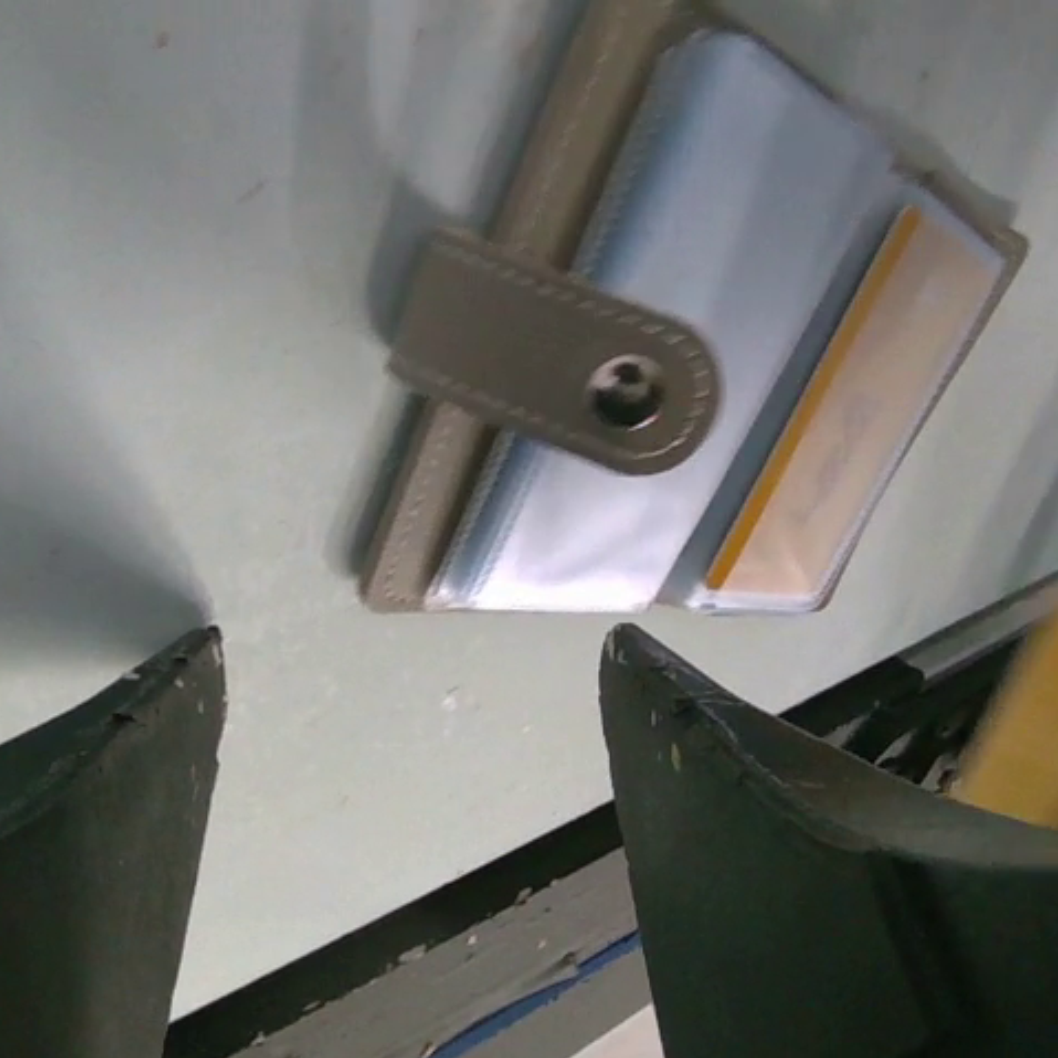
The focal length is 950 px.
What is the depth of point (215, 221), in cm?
11.7
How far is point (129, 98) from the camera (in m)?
0.10
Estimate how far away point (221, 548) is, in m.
0.14
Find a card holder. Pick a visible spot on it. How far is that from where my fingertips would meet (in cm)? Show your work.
Where the fingertips would meet: pixel (405, 653), depth ~ 14.9 cm
Card holder: pixel (612, 374), depth ~ 12.6 cm
Ahead = object depth - fingertip depth = 12.6 - 14.9 = -2.3 cm
Right of the fingertips ~ 2.8 cm
Down from the fingertips ~ -4.0 cm
Straight-line distance = sqrt(ahead**2 + right**2 + down**2) = sqrt((-2.3)**2 + 2.8**2 + (-4.0)**2) = 5.4 cm
